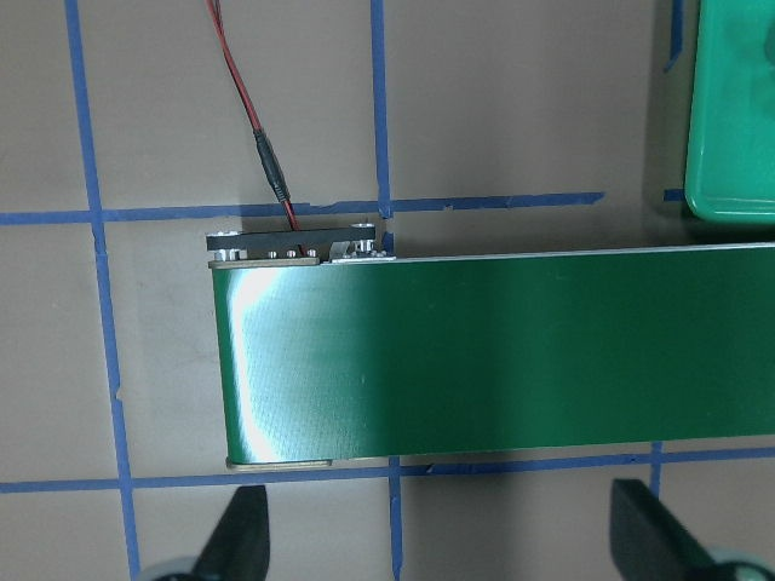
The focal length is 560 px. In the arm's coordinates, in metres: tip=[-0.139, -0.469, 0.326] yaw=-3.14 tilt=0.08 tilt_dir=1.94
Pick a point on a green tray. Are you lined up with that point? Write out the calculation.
Green tray: pixel (730, 166)
Where the gripper would land: (397, 306)
Gap right in the picture ≈ 0.286 m
Gap up in the picture ≈ 0.105 m
Picture right, in the arm's axes = (cos(yaw), sin(yaw)) = (cos(-3.14), sin(-3.14)) = (-1.000, -0.002)
Picture up, in the arm's axes = (-sin(yaw), cos(yaw)) = (0.002, -1.000)
Move = gap right · picture right + gap up · picture up = 0.286 · (-1.000, -0.002) + 0.105 · (0.002, -1.000) = (-0.286, -0.106) m
New position = tip + move = (-0.139, -0.469) + (-0.286, -0.106) = (-0.425, -0.575) m
Distance to move = √((-0.286)² + (-0.106)²) = 0.305 m
Lined up (within 0.02 m)? 0.305 ≥ 0.02, so no
